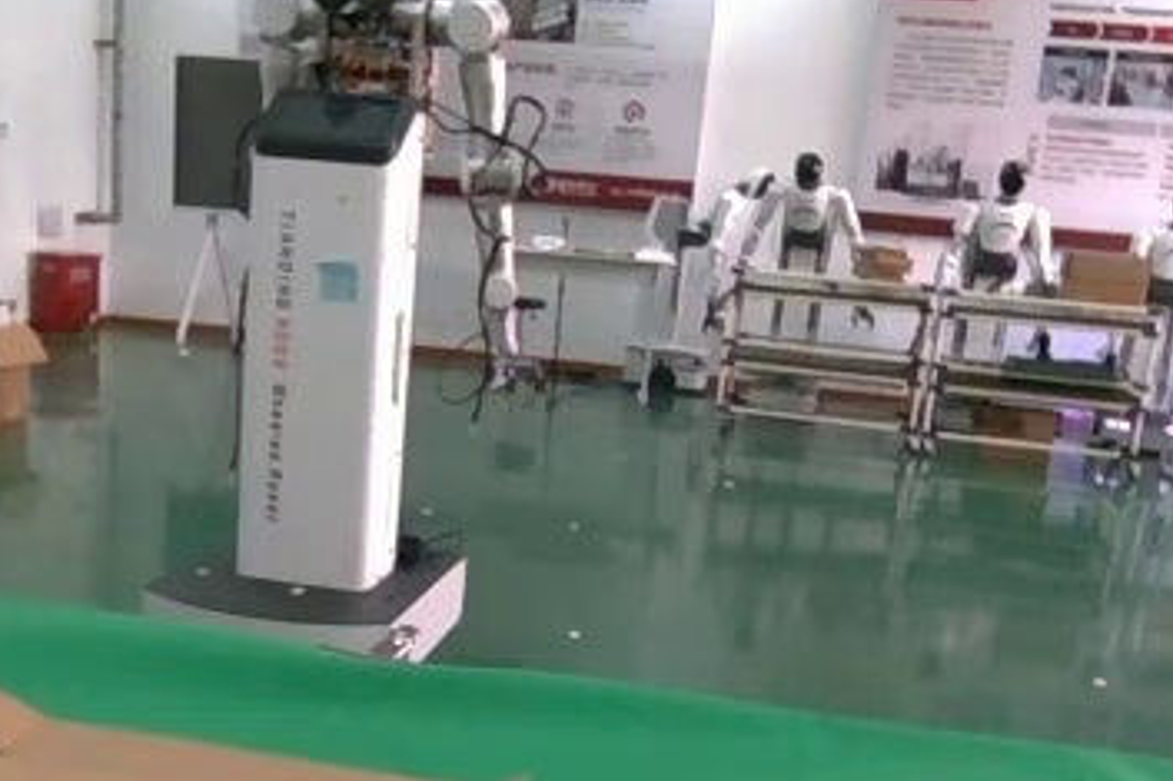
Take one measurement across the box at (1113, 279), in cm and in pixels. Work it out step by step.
Actual size ≈ 34.1 cm
Edges: (1065, 275), (1148, 283)
Size in pixels = √((1148 - 1065)² + (283 - 275)²) = 83 px
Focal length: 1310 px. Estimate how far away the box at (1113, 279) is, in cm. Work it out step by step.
Depth = focal length · actual size / size in pixels = 1310 · 34.1 / 83 = 538.2 cm
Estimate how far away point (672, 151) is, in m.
6.384
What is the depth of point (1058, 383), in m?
5.730
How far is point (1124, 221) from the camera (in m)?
6.124
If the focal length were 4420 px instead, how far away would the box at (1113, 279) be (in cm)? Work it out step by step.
Depth = focal length · actual size / size in pixels = 4420 · 34.1 / 83 = 1815.9 cm
